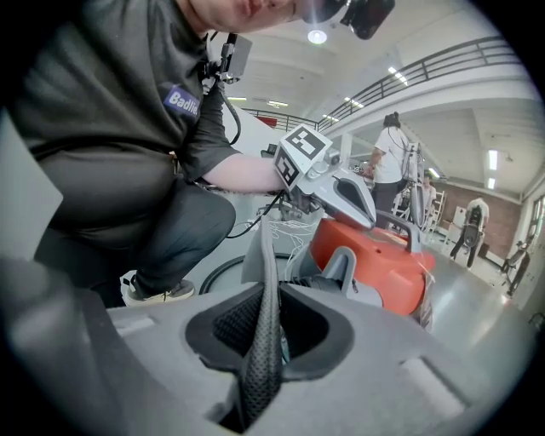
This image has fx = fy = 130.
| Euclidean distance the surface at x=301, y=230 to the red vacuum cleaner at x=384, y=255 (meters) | 1.257 |
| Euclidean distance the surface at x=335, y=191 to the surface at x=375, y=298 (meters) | 0.162 |
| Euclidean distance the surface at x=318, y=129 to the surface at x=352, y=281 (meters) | 7.048 |
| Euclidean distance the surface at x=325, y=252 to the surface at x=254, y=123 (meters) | 4.436 |
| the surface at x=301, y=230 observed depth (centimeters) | 135.7 |
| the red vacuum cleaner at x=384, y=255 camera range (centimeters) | 11.6 |
